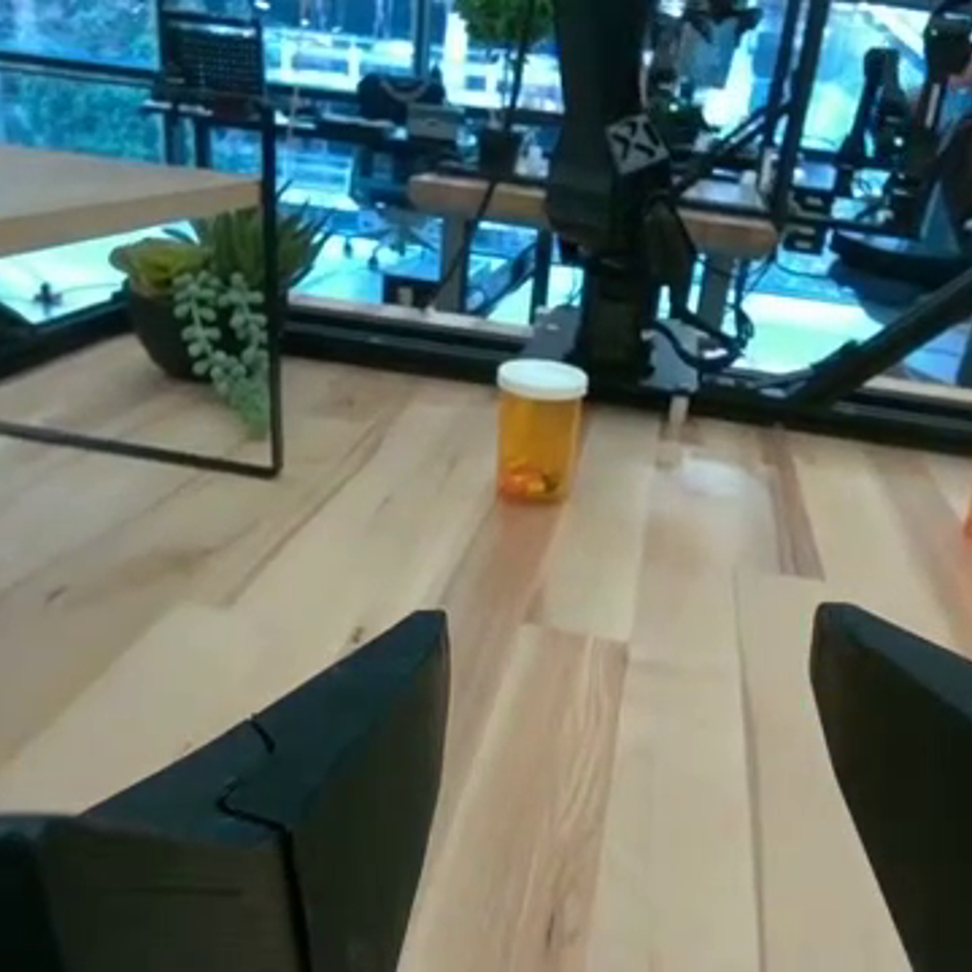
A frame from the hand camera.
Lateral shift needed to align the end effector with the white cap at <535, 379>, in m? left 0.018
Quick one: depth of the white cap at <535, 379>, in m? Digits only. 0.436
